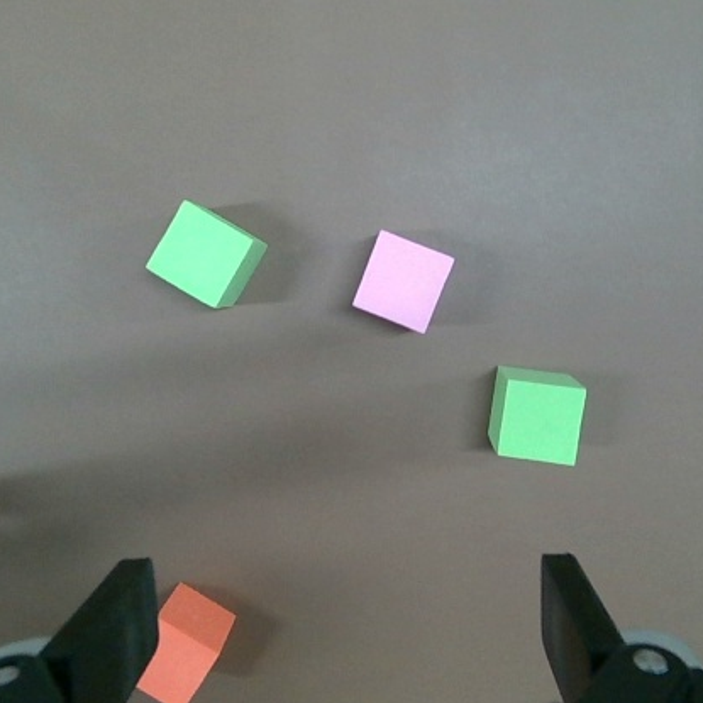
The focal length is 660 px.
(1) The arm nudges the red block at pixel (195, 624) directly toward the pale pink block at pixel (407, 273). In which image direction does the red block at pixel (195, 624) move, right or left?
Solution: right
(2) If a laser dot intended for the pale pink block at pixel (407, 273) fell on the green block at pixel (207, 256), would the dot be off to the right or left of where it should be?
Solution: left
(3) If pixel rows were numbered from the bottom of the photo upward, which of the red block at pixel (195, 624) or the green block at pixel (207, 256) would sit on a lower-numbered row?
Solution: the red block
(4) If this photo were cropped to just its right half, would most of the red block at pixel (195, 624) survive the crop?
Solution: no
